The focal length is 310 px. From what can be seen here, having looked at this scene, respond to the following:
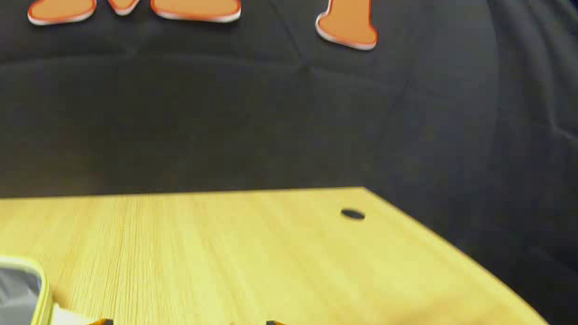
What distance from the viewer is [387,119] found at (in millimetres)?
747

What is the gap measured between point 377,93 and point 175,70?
467 mm

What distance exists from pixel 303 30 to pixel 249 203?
42.3cm

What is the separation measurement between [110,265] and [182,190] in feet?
0.91

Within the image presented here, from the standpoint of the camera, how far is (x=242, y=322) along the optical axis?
0.962 ft

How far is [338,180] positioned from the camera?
0.76 m

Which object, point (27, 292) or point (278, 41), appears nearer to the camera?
point (27, 292)

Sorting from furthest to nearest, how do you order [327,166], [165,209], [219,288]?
[327,166] > [165,209] > [219,288]

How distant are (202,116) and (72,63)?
27.0cm

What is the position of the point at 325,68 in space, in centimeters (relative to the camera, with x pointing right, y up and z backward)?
(8.9, 22.7, -62.0)

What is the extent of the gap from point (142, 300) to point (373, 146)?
65.5 cm

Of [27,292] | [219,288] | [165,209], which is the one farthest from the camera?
[165,209]

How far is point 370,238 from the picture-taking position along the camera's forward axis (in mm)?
546

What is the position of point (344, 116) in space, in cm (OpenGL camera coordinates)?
(13.4, 12.2, -68.9)

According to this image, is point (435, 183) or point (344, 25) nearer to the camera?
point (344, 25)

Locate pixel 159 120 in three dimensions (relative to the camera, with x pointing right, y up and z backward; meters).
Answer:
(-0.235, 0.094, -0.518)

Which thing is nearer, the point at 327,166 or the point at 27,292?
the point at 27,292

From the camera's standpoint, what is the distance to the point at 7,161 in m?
0.40

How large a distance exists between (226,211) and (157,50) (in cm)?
36.8

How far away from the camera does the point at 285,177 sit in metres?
0.69

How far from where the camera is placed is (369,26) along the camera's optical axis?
62.4 cm

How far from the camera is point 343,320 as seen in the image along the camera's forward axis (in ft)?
1.06

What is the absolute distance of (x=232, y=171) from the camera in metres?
0.62
